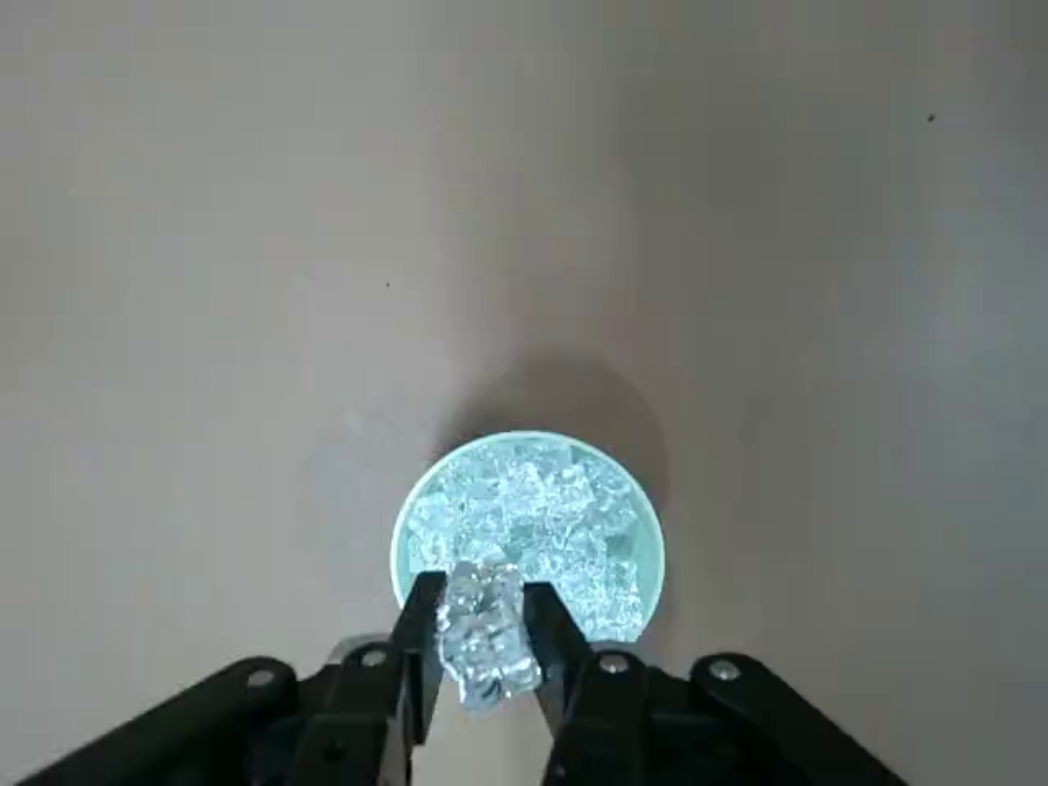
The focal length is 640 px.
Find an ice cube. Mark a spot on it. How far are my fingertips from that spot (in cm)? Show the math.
Where the fingertips would meet: at (493, 608), depth ≈ 15.6 cm
Ice cube: at (488, 660), depth ≈ 13.3 cm
Forward = object depth - fingertip depth = 13.3 - 15.6 = -2.3 cm
Right of the fingertips ≈ 0.0 cm
Down from the fingertips ≈ 0.4 cm
Total distance = √(forward² + right² + down²) = √((-2.3)² + 0.0² + 0.4²) = 2.3 cm
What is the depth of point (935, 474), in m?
0.36
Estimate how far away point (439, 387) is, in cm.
35.1
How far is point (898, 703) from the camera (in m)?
0.38
